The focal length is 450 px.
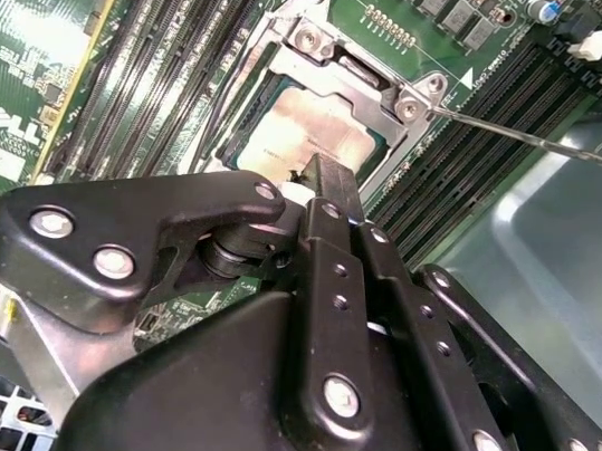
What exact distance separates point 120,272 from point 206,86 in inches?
4.11

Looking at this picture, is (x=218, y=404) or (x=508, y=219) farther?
(x=508, y=219)

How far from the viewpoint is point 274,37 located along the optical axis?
14.9 cm

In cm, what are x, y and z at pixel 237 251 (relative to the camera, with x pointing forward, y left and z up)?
(10.8, 1.5, -0.6)

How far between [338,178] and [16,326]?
10.5 cm

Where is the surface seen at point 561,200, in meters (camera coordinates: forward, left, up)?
(0.180, -0.105, 0.010)

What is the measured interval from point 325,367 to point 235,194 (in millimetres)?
52

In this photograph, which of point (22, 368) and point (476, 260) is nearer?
point (22, 368)

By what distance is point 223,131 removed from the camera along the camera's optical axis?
0.17 m

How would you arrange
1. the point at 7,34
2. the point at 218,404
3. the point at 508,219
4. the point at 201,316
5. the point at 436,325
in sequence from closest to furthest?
the point at 218,404 < the point at 436,325 < the point at 7,34 < the point at 508,219 < the point at 201,316

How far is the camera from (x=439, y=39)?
6.20 inches

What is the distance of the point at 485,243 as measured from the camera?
20.0 cm

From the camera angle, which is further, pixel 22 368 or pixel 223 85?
pixel 223 85

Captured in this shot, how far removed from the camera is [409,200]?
0.639 feet

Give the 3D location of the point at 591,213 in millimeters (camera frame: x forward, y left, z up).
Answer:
(167, -109, 4)

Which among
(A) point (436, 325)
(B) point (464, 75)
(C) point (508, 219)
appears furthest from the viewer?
(C) point (508, 219)

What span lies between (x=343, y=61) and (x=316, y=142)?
3.0 cm

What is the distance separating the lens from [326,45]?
15.2cm

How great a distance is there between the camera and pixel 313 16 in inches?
5.75

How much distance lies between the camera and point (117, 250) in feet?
0.24

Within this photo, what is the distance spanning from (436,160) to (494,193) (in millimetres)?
35

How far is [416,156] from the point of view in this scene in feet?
0.60

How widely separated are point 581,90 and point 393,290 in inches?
5.29
